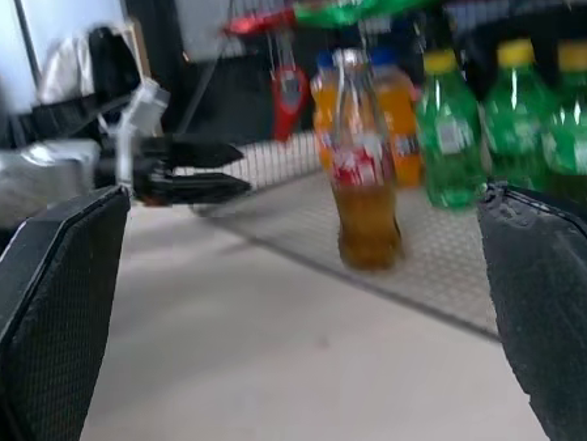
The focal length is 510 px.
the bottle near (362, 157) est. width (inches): 1.8
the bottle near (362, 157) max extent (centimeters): 17.3
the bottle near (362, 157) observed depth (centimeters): 39.2
